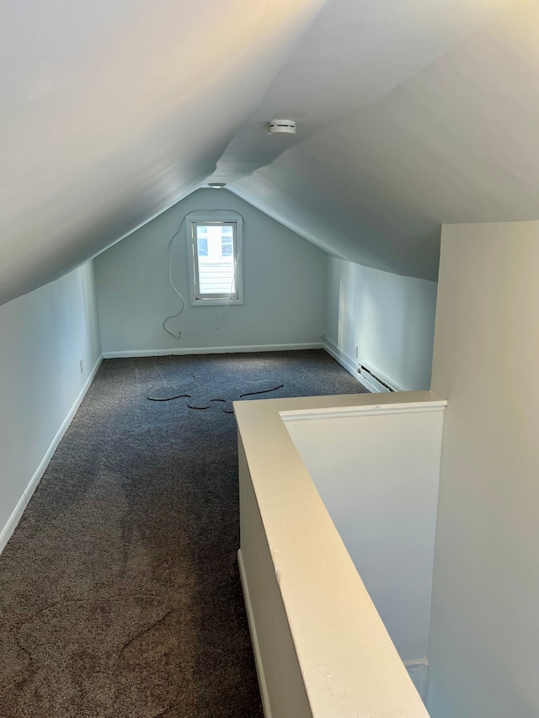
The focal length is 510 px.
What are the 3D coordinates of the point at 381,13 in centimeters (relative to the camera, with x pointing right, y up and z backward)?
(23, 70, -104)

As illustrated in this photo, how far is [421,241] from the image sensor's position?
2.36m

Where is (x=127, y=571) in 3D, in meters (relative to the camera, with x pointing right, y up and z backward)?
(-0.62, -0.92, -2.22)

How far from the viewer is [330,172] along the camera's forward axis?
7.32ft

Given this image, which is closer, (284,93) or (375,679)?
(375,679)

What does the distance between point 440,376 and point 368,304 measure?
8.34 ft

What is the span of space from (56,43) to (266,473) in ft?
3.96

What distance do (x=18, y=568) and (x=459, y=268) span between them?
222cm

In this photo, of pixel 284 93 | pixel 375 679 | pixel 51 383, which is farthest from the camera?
pixel 51 383

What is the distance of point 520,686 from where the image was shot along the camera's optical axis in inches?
65.7

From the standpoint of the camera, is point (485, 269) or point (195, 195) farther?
point (195, 195)

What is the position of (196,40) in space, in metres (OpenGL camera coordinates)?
(-0.11, 0.49, -0.78)

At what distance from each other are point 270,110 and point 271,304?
13.7ft

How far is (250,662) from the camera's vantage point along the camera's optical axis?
1.77 metres

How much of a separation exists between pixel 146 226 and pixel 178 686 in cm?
462

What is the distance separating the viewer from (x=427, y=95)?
1295 millimetres

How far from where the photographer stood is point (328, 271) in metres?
5.78

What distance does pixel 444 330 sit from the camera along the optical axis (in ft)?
6.73

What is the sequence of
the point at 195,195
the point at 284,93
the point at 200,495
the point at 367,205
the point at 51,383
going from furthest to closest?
1. the point at 195,195
2. the point at 51,383
3. the point at 200,495
4. the point at 367,205
5. the point at 284,93

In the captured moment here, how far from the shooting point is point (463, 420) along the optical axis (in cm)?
195

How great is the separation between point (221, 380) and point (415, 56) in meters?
3.91

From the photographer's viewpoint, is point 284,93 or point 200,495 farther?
point 200,495

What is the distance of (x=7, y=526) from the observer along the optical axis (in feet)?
7.91
